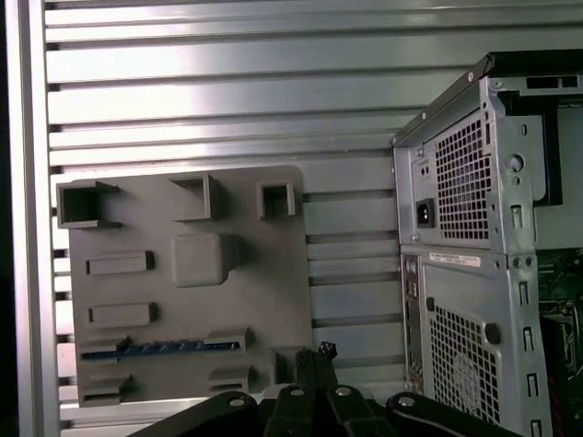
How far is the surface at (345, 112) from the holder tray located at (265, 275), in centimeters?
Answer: 17
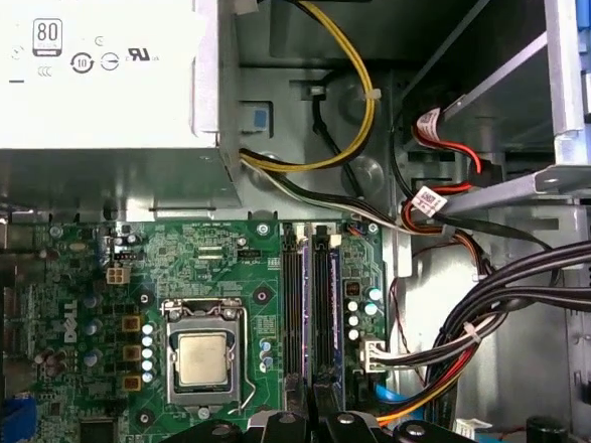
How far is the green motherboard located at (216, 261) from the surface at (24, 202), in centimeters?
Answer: 12
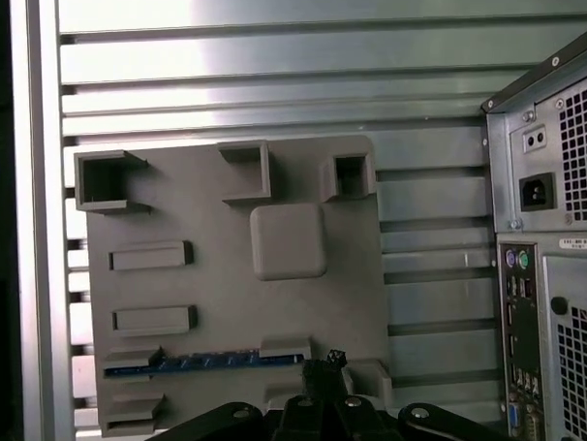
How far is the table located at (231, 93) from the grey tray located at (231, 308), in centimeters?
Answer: 16
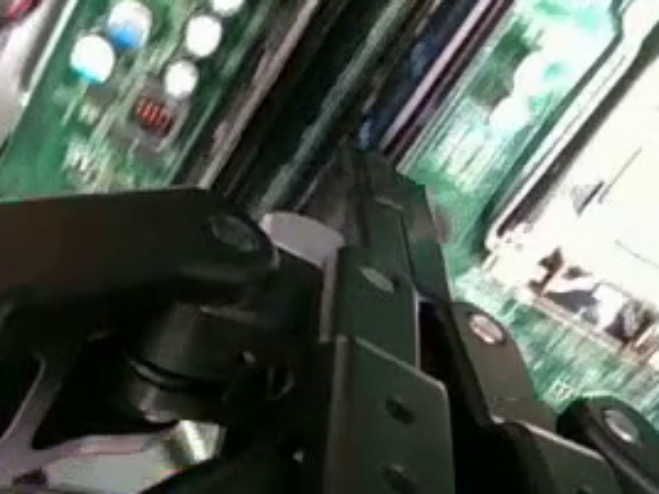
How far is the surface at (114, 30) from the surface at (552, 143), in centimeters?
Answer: 8
